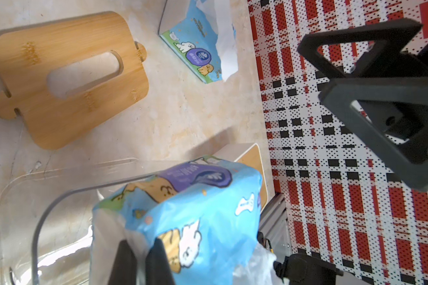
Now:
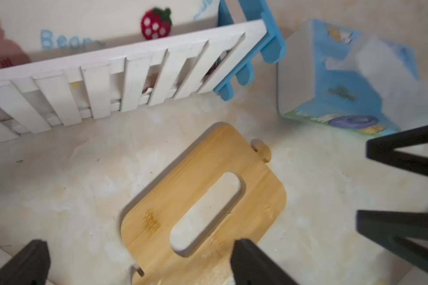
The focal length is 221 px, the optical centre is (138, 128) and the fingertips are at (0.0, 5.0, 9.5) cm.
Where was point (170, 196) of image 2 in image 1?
[57, 42]
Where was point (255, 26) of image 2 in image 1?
out of view
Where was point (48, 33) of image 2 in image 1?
out of view
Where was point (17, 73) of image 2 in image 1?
out of view
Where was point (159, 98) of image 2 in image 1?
out of view
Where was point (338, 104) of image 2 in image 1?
[195, 33]
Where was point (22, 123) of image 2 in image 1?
out of view
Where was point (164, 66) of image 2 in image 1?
out of view
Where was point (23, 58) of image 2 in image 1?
out of view
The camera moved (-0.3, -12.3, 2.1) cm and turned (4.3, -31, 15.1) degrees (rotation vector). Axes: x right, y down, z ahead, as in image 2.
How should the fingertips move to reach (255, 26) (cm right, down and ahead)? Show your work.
Match in image 1: out of view, so can't triangulate
Depth by eye ≈ 17.0 cm
Right of the camera ≈ 9.1 cm
Down from the camera ≈ -7.3 cm
Offset = (right, down, depth) - fingertips = (9.1, -7.3, 17.0) - (0.0, 5.0, 9.5) = (9.1, -12.3, 7.5) cm
Is that point where the fingertips would close? no
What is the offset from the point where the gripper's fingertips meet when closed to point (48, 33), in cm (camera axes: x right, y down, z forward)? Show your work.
Match in image 1: out of view, so can't triangulate
Depth by eye ≈ 17.9 cm
Right of the camera ≈ -7.3 cm
Down from the camera ≈ -7.2 cm
Offset = (right, down, depth) - fingertips = (-7.3, -7.2, 17.9) - (0.0, 5.0, 9.5) = (-7.3, -12.2, 8.4) cm
Is that point where the fingertips would close? no
